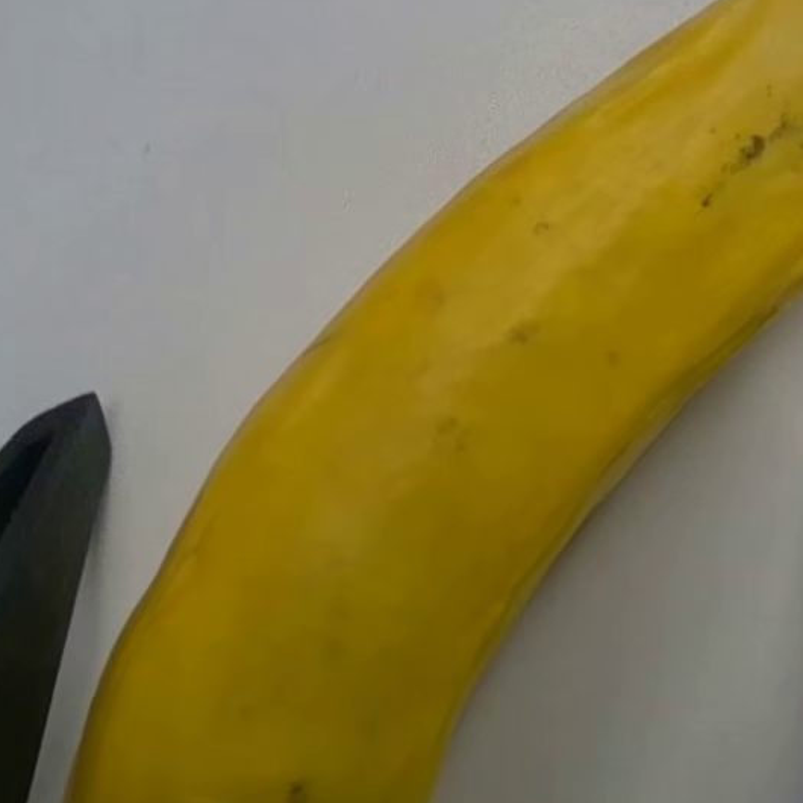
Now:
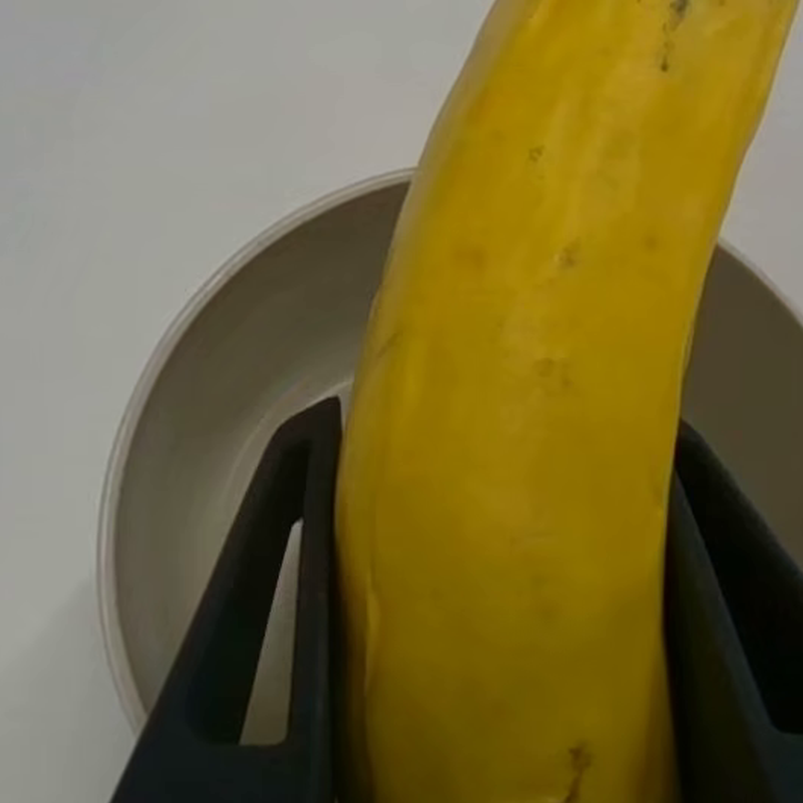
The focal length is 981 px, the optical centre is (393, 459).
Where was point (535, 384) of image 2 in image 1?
moved
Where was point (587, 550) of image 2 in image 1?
moved
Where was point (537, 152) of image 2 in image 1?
moved
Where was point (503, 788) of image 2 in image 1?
moved
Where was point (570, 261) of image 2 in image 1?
moved
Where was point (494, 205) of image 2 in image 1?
moved
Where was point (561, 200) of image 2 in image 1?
moved
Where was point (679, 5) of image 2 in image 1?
moved
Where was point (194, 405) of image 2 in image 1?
out of view
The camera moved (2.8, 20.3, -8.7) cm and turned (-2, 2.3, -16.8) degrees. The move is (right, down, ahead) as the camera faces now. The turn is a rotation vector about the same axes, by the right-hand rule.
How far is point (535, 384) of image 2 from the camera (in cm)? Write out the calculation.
Match in image 1: it moved, so can't triangulate
Depth ≈ 8.1 cm
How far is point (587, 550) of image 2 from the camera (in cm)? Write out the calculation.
Match in image 1: it moved, so can't triangulate
Depth ≈ 8.2 cm
